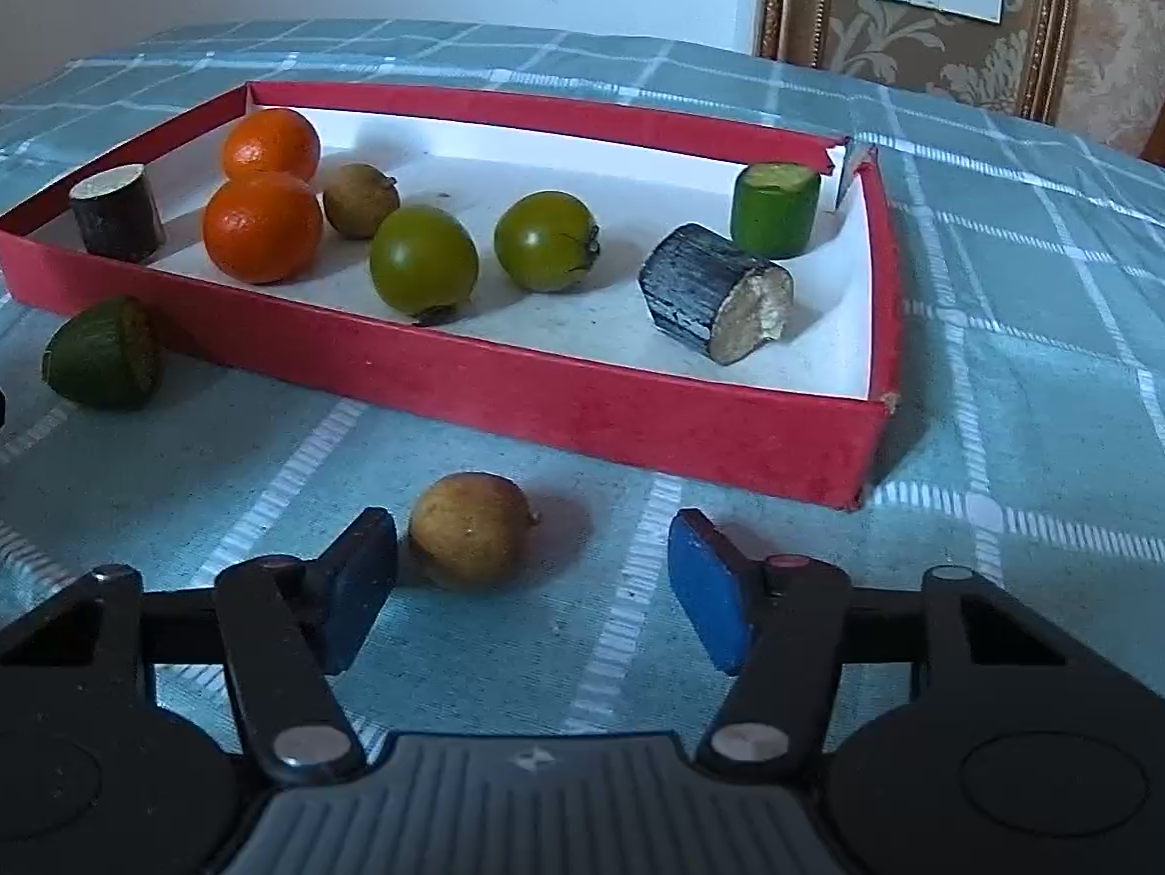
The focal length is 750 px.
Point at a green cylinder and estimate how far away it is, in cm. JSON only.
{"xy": [776, 206], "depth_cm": 26.4}
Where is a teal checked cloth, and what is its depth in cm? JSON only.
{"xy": [1089, 431], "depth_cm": 20.1}
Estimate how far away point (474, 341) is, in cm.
17.8
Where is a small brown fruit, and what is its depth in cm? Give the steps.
Location: (470, 529)
Edges: (409, 515), (529, 546)
Apparent span = √((529 - 409)² + (546 - 515)²) = 124 px
Physical span ≈ 2.6 cm
Distance from the camera = focal length · physical span / apparent span = 750 · 2.6 / 124 = 15.7 cm
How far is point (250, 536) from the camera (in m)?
0.168
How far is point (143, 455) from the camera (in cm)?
18.9
